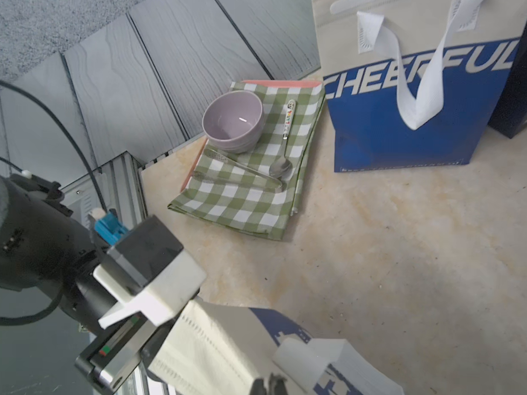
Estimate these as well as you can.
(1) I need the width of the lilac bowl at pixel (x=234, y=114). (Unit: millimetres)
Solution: 110 millimetres.
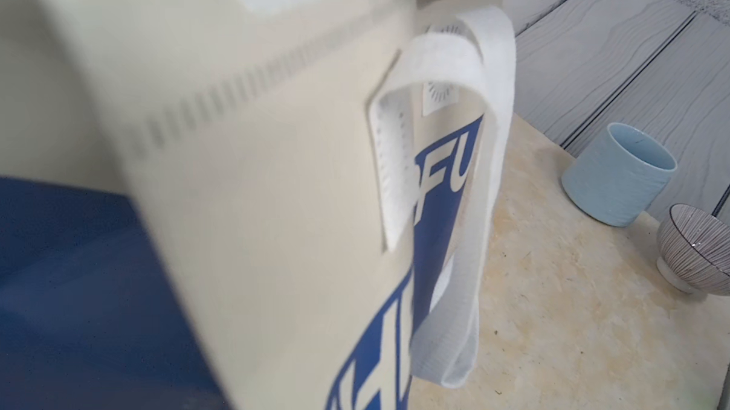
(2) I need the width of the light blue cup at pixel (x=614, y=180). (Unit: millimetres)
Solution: 123 millimetres.
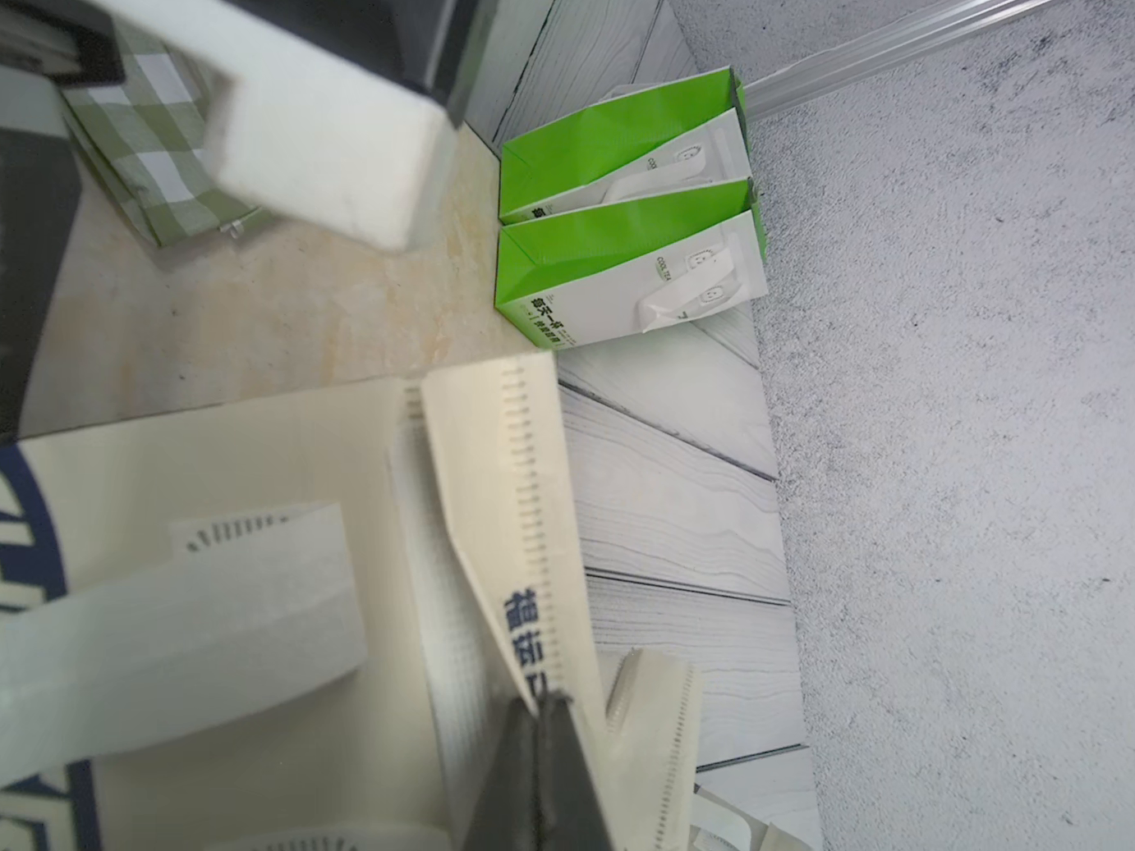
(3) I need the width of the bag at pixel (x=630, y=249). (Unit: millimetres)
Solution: 255 millimetres.
